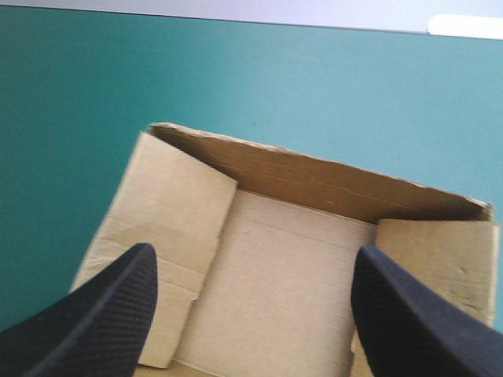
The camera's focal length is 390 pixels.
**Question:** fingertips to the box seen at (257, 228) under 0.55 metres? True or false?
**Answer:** True

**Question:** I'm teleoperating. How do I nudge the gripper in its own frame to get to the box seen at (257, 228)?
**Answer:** Right 0.005 metres, down 0.120 metres, forward 0.242 metres

